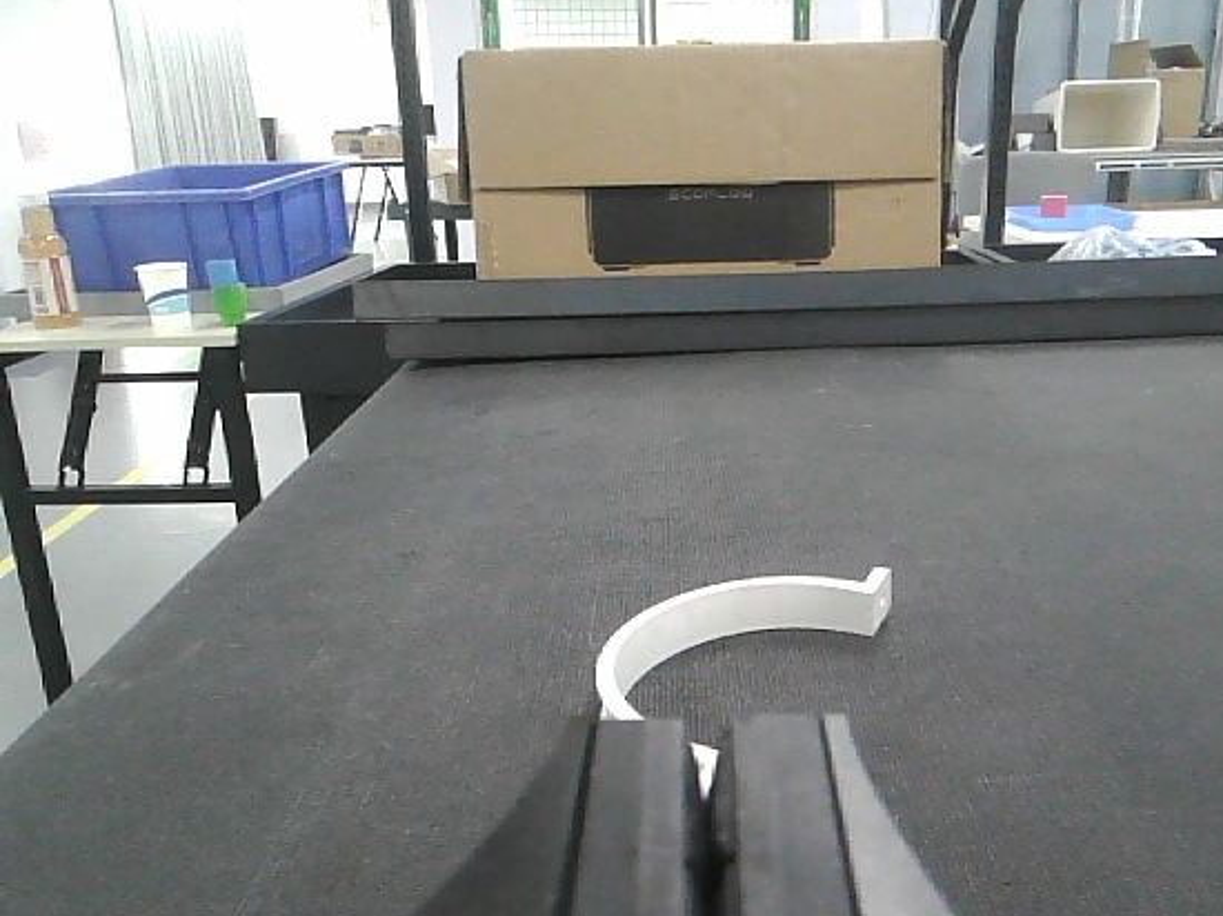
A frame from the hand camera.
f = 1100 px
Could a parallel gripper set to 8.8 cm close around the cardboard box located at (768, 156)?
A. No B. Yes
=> A
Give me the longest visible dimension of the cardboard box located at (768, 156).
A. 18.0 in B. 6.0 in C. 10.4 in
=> A
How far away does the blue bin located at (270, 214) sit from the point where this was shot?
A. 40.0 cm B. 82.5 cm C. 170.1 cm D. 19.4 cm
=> C
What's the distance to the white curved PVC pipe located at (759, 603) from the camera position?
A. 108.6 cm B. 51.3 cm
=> B
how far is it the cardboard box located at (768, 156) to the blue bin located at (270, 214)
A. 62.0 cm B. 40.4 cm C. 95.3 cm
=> C
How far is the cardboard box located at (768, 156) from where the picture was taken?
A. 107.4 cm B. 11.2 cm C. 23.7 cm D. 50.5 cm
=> A
